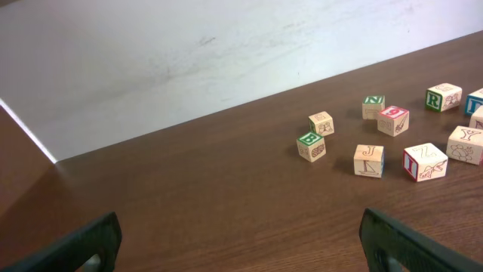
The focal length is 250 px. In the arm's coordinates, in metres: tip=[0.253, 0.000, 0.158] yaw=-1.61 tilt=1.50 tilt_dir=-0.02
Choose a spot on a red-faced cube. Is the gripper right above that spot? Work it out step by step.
Red-faced cube: pixel (393, 116)
Where the gripper would land: below the picture
Offset right in the picture ≈ 0.186 m
Offset up in the picture ≈ 0.253 m
Picture right, in the arm's axes = (cos(yaw), sin(yaw)) = (cos(-1.61), sin(-1.61)) = (-0.039, -0.999)
Picture up, in the arm's axes = (-sin(yaw), cos(yaw)) = (0.999, -0.039)
Move = offset right · picture right + offset up · picture up = 0.186 · (-0.039, -0.999) + 0.253 · (0.999, -0.039) = (0.245, -0.196) m
Target = tip + move = (0.253, 0.000) + (0.245, -0.196) = (0.498, -0.196) m
Distance to move = √(0.245² + (-0.196)²) = 0.314 m
Lined up (within 0.02 m)? 0.314 ≥ 0.02, so no
